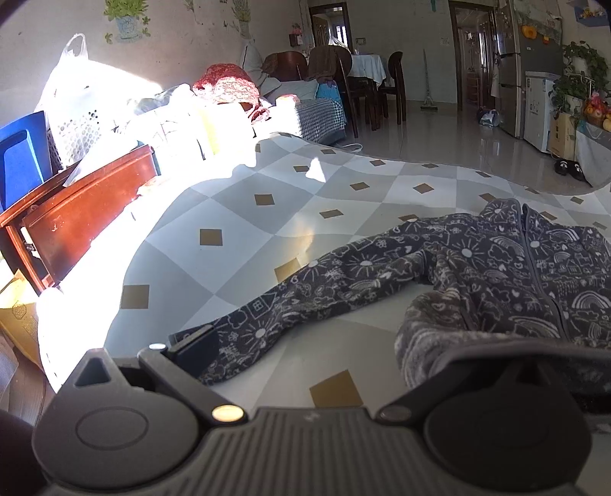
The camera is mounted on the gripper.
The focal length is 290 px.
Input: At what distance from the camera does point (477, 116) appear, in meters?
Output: 2.878 meters
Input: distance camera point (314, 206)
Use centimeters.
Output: 63.9 centimeters
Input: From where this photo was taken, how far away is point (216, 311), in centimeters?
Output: 40.3 centimeters
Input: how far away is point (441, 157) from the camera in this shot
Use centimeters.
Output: 182.5 centimeters
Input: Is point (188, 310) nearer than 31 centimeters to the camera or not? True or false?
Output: false
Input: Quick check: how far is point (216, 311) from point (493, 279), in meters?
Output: 0.388 meters
